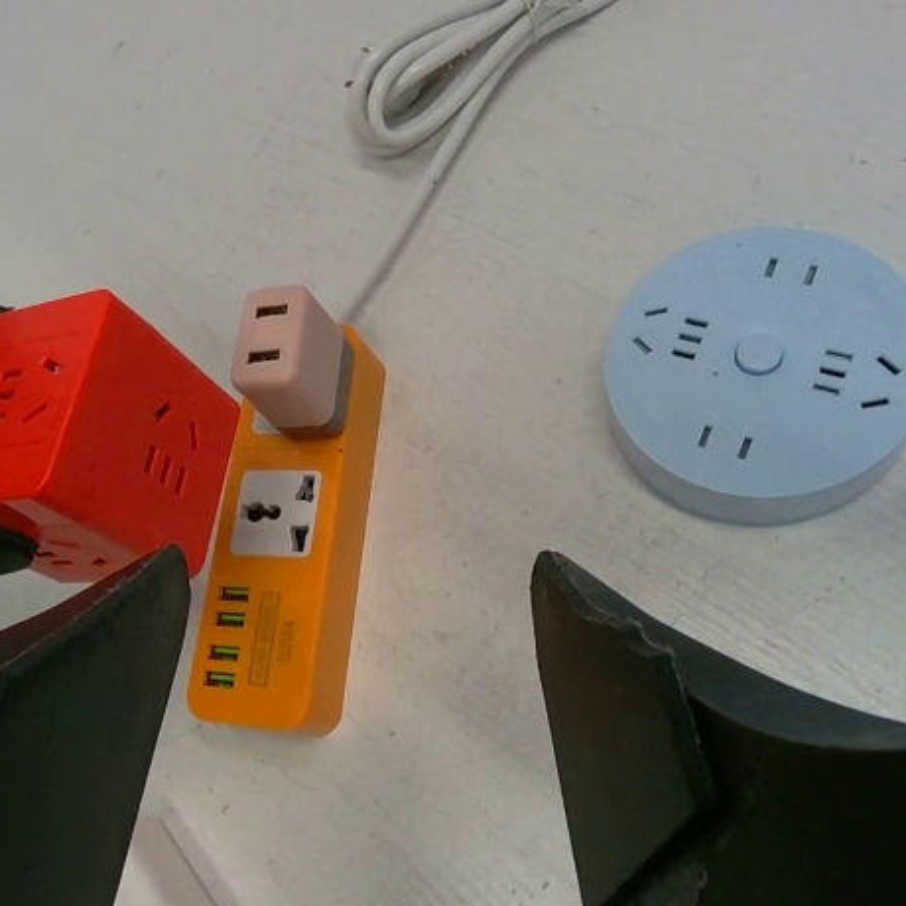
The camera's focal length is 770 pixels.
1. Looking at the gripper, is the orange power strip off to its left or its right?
left
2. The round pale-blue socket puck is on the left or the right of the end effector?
right
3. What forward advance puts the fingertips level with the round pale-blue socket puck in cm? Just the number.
10.6
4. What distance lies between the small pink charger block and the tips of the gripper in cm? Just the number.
12.8
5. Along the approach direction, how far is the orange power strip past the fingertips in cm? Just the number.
7.2
